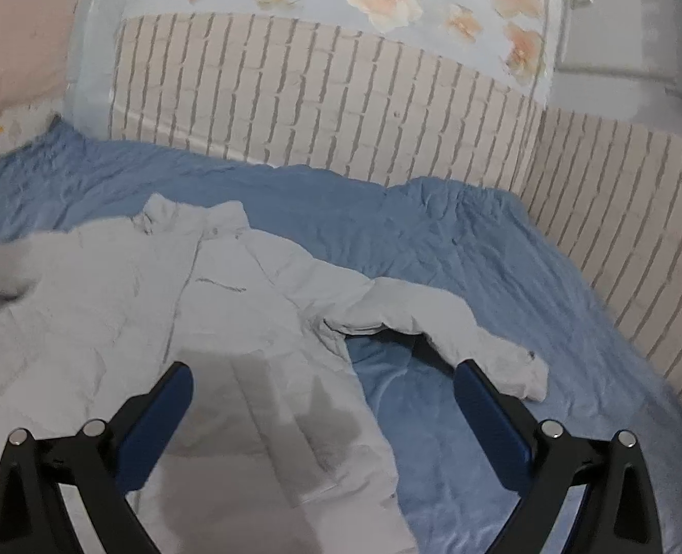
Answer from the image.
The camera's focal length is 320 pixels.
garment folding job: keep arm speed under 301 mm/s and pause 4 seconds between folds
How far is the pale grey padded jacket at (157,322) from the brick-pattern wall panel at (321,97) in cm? 103 cm
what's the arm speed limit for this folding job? 301 mm/s
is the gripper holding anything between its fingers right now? no, it's empty
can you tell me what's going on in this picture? a pale padded jacket is laid out on a wrinkled blue cloth, with one sleeve stretched out to the right. behind it are beige surfaces with dark broken lines and a pale area with peach flowers. two black gripper fingers with dark blue pads reach in from the bottom.
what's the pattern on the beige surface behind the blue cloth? it has rows of dark, broken, slightly staggered lines running up and down.
